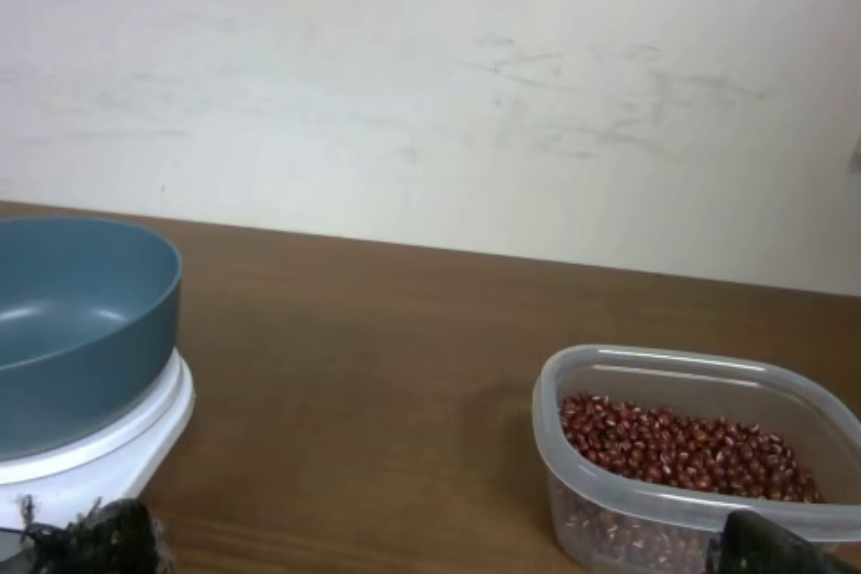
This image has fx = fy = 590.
Still short of the bowl @ <22, 305> after the jaws advance 4in straight ahead? (Y/N)

Y

Does the bowl @ <22, 305> lie left or right of the jaws?

I'd say left.

